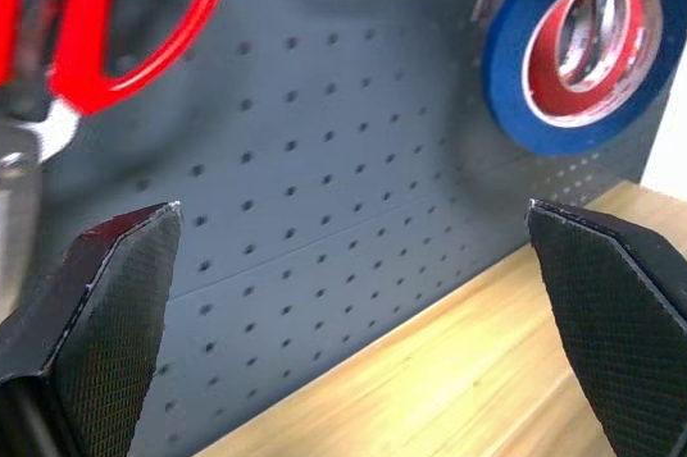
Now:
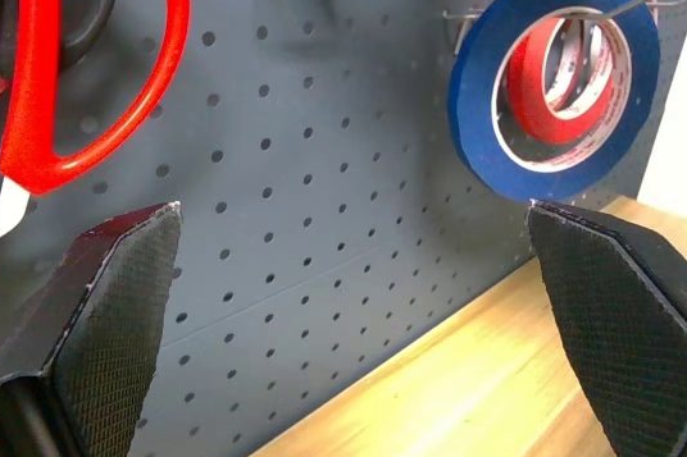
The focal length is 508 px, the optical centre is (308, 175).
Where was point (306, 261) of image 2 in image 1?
[325, 220]
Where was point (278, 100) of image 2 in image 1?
[305, 54]
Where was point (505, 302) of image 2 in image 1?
[511, 277]
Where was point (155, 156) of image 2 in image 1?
[186, 99]
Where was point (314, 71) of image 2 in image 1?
[340, 27]
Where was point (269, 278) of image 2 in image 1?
[289, 233]
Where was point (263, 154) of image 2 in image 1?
[289, 106]
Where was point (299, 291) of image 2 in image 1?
[316, 249]
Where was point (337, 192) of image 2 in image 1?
[356, 152]
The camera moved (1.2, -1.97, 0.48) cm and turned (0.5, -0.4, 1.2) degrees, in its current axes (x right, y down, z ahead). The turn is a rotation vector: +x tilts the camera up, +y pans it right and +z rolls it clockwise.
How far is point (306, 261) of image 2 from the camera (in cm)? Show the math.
In image 1: (325, 220)
Lens distortion: small
With the camera's turn undone = (325, 220) rotated by (-0.5, 0.4, -1.2) degrees = (330, 224)
Disparity in y = 224 - 261 = -37 px
Pixels from centre = 224 - 175 = 49 px
Depth = (focal length * move down - pixels from centre * move ahead) / disparity = (508 * (-1.97) - 49 * 0.48) / (-37) = (-1000.76 - 23.52) / (-37) = -1024.28 / (-37) = 27.7 cm
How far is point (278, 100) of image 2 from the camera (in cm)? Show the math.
In image 1: (305, 54)
Lens distortion: small
With the camera's turn undone = (305, 54) rotated by (-0.5, 0.4, -1.2) degrees = (306, 59)
Disparity in y = 59 - 100 = -41 px
Pixels from centre = 59 - 175 = -116 px
Depth = (focal length * move down - pixels from centre * move ahead) / disparity = (508 * (-1.97) - (-116) * 0.48) / (-41) = (-1000.76 - (-55.68)) / (-41) = -945.08 / (-41) = 23.1 cm
